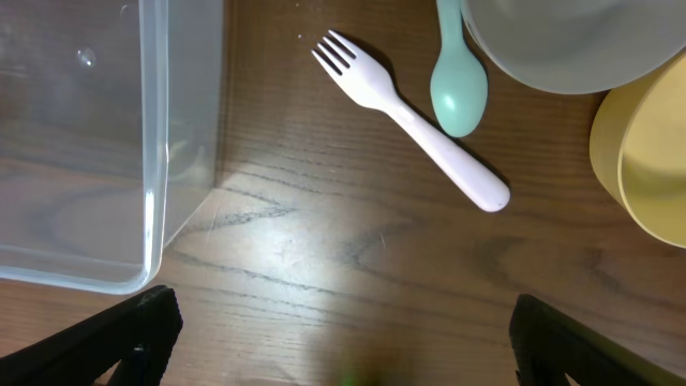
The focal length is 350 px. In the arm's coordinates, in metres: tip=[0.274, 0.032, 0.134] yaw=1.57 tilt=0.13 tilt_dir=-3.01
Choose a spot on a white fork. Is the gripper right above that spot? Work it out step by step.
White fork: pixel (360, 76)
Where the gripper would land: (344, 178)
Error right in the image ~ 0.009 m
Error up in the image ~ 0.065 m
Image right, in the arm's axes = (cos(yaw), sin(yaw)) = (cos(1.57), sin(1.57)) = (0.001, 1.000)
Image up, in the arm's axes = (-sin(yaw), cos(yaw)) = (-1.000, 0.001)
Move = error right * image right + error up * image up = 0.009 * (0.001, 1.000) + 0.065 * (-1.000, 0.001) = (-0.065, 0.009) m
Goal = tip + move = (0.274, 0.032) + (-0.065, 0.009) = (0.209, 0.041) m
Distance to move = sqrt((-0.065)**2 + 0.009**2) = 0.066 m
Lined up (within 0.02 m)? 0.066 >= 0.02, so no
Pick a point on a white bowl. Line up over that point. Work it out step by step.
White bowl: pixel (572, 46)
Where the gripper would land: (344, 178)
Error right in the image ~ 0.132 m
Error up in the image ~ 0.083 m
Image right, in the arm's axes = (cos(yaw), sin(yaw)) = (cos(1.57), sin(1.57)) = (0.001, 1.000)
Image up, in the arm's axes = (-sin(yaw), cos(yaw)) = (-1.000, 0.001)
Move = error right * image right + error up * image up = 0.132 * (0.001, 1.000) + 0.083 * (-1.000, 0.001) = (-0.083, 0.132) m
Goal = tip + move = (0.274, 0.032) + (-0.083, 0.132) = (0.191, 0.164) m
Distance to move = sqrt((-0.083)**2 + 0.132**2) = 0.156 m
Lined up before moving (within 0.02 m)? 0.156 >= 0.02, so no
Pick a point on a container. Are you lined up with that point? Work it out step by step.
Container: pixel (110, 63)
Where the gripper would land: (344, 178)
Error right in the image ~ -0.148 m
Error up in the image ~ 0.073 m
Image right, in the arm's axes = (cos(yaw), sin(yaw)) = (cos(1.57), sin(1.57)) = (0.001, 1.000)
Image up, in the arm's axes = (-sin(yaw), cos(yaw)) = (-1.000, 0.001)
Move = error right * image right + error up * image up = -0.148 * (0.001, 1.000) + 0.073 * (-1.000, 0.001) = (-0.073, -0.148) m
Goal = tip + move = (0.274, 0.032) + (-0.073, -0.148) = (0.201, -0.116) m
Distance to move = sqrt((-0.073)**2 + (-0.148)**2) = 0.165 m
Lined up (within 0.02 m)? 0.165 >= 0.02, so no
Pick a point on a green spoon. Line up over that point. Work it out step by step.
Green spoon: pixel (458, 78)
Where the gripper would land: (344, 178)
Error right in the image ~ 0.066 m
Error up in the image ~ 0.065 m
Image right, in the arm's axes = (cos(yaw), sin(yaw)) = (cos(1.57), sin(1.57)) = (0.001, 1.000)
Image up, in the arm's axes = (-sin(yaw), cos(yaw)) = (-1.000, 0.001)
Move = error right * image right + error up * image up = 0.066 * (0.001, 1.000) + 0.065 * (-1.000, 0.001) = (-0.065, 0.066) m
Goal = tip + move = (0.274, 0.032) + (-0.065, 0.066) = (0.209, 0.098) m
Distance to move = sqrt((-0.065)**2 + 0.066**2) = 0.093 m
Lined up before moving (within 0.02 m)? 0.093 >= 0.02, so no
